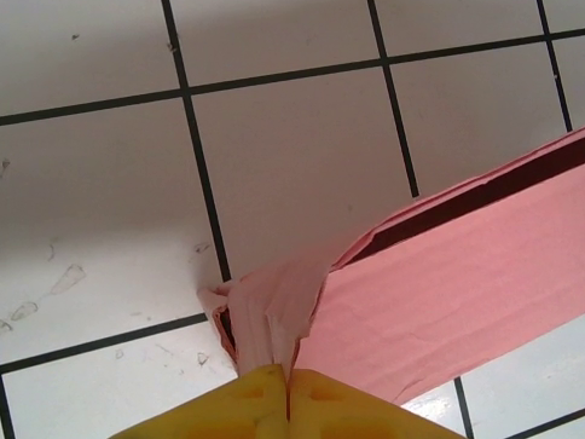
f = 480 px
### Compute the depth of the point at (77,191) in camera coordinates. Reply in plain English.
20.1 cm from the camera.

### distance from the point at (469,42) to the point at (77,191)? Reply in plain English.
That's roughly 20.8 cm.

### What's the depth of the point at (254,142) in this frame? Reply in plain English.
Roughly 22.1 cm.

